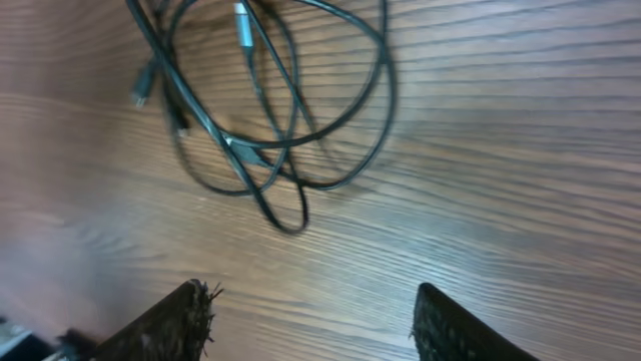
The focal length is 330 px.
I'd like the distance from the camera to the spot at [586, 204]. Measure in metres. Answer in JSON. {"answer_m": 0.191}
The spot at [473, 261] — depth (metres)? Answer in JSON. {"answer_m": 0.227}
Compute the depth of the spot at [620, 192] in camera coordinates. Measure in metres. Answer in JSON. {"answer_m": 0.183}
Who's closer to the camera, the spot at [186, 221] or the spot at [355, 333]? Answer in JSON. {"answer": "spot at [355, 333]"}
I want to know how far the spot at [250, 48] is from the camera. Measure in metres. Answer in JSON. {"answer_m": 0.254}
